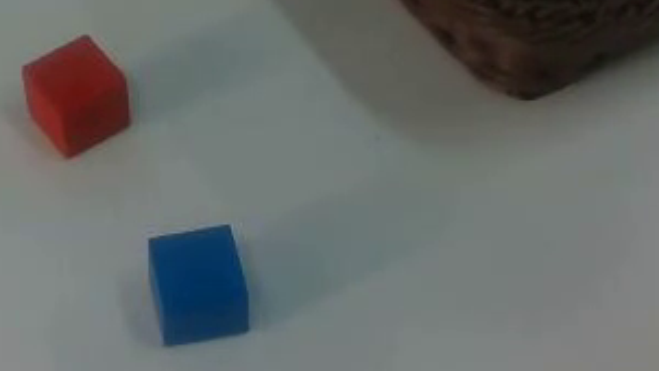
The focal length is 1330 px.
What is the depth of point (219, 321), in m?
0.440
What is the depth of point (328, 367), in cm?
44.3
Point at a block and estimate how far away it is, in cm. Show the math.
Pixel: (195, 265)
Edge pixels: (188, 231), (208, 338)
Span in the image = √((208 − 188)² + (338 − 231)²) = 109 px
Actual span ≈ 3.6 cm
Depth = focal length × actual span ÷ span in the image = 1330 × 3.6 ÷ 109 = 43.9 cm
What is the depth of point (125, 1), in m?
0.556
